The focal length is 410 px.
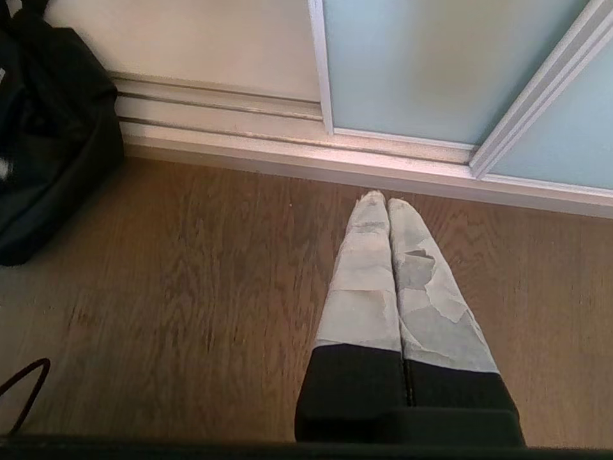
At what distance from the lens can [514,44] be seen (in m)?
0.363

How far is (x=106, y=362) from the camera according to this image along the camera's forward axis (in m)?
0.652

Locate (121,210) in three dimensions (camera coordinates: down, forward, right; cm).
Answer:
(-3.2, 70.2, -30.2)

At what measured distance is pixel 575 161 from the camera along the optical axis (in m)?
0.483

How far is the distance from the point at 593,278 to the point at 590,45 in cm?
46.9

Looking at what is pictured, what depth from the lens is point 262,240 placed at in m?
0.672

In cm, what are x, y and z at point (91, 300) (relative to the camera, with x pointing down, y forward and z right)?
(11.1, 67.4, -33.5)

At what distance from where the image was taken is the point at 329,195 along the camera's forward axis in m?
0.679

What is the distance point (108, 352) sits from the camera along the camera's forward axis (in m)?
0.655

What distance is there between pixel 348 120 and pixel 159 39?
344mm

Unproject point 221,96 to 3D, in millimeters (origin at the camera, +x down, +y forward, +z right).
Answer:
(-207, 649, -129)

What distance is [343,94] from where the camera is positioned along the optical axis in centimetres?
50.7

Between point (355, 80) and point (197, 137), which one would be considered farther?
point (197, 137)

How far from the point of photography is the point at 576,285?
0.621m

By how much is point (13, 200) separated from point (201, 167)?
258 millimetres

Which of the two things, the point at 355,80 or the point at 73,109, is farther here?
the point at 73,109

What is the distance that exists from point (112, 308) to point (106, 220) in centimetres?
14.4

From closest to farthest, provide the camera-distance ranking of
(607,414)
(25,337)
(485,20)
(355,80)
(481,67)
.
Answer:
1. (485,20)
2. (481,67)
3. (355,80)
4. (607,414)
5. (25,337)

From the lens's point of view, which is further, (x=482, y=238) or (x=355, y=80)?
(x=482, y=238)

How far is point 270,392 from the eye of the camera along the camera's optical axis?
0.621m

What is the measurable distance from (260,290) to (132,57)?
420 millimetres

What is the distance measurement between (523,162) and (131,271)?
60.5cm

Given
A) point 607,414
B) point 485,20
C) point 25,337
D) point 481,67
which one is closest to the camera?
point 485,20
